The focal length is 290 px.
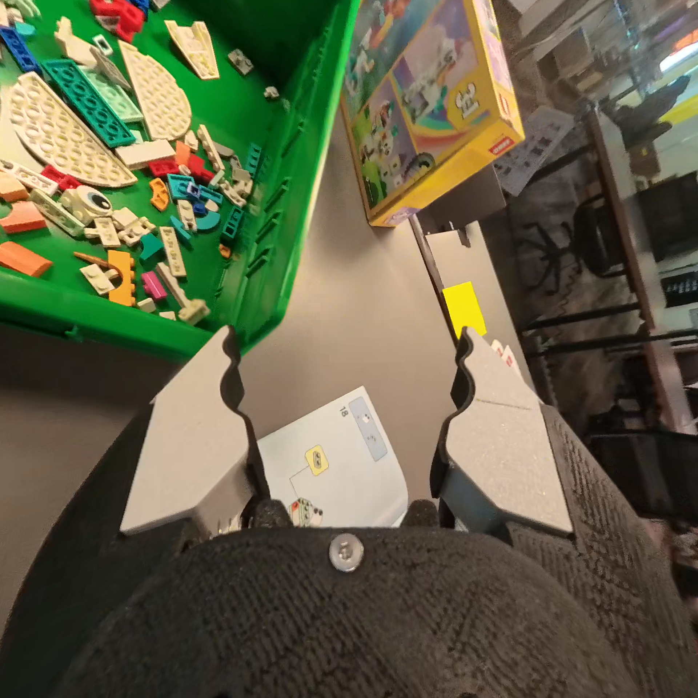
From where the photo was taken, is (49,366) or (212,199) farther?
(212,199)

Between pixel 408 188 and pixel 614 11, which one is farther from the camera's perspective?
pixel 614 11

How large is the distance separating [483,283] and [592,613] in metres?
0.455

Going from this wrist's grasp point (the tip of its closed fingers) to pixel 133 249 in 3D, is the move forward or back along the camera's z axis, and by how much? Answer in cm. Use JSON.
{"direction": "forward", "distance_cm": 2.5}

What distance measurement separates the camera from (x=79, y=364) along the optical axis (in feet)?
0.516

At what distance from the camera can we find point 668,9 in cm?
338.9

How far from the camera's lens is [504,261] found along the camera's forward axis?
7.240ft

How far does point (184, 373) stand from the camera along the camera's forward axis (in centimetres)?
9.9

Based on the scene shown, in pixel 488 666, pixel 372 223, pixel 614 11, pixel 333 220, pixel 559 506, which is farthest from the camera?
pixel 614 11

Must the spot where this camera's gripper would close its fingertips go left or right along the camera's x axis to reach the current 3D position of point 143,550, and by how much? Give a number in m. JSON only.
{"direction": "left", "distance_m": 0.038}

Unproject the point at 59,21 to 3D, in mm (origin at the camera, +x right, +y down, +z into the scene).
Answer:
(-163, -185, 165)

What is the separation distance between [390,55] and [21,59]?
25.6 cm

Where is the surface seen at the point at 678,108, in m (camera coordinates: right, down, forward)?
(4.367, -3.190, 3.885)

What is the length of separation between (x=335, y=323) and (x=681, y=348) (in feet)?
17.289

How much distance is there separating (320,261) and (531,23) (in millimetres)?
5474

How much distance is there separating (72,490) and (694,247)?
25.111 feet

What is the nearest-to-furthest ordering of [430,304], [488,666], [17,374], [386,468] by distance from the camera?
[488,666] < [17,374] < [386,468] < [430,304]

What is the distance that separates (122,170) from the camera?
0.585 feet

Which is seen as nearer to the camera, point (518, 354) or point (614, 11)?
point (518, 354)

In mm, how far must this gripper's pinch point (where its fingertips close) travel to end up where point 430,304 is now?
229

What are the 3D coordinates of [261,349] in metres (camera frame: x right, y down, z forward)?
(-0.065, 0.001, 0.219)

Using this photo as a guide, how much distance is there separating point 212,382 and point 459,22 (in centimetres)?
30.0

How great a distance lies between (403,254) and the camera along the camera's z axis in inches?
13.36

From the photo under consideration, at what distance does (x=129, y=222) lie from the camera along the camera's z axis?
0.172 m

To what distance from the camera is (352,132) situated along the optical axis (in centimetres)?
30.8

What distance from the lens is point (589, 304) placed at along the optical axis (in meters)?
3.473

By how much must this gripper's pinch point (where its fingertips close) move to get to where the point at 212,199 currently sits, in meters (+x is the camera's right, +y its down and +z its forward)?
(-0.097, -0.093, 0.056)
